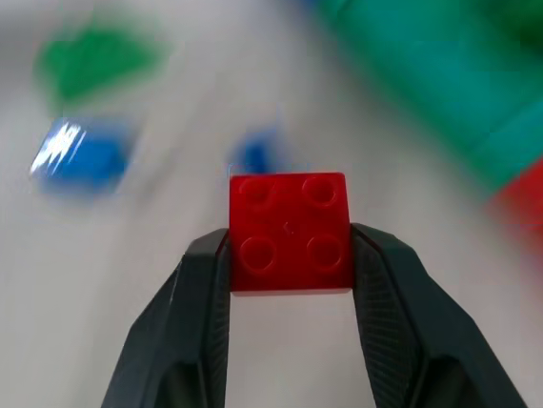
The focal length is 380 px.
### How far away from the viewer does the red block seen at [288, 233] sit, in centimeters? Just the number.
9.1

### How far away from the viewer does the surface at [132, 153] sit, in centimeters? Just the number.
16.6

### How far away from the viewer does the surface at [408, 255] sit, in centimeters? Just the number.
7.3

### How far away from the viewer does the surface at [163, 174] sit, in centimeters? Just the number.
16.0

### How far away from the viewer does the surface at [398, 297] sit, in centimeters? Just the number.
6.5

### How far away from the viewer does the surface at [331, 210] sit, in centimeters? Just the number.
9.3

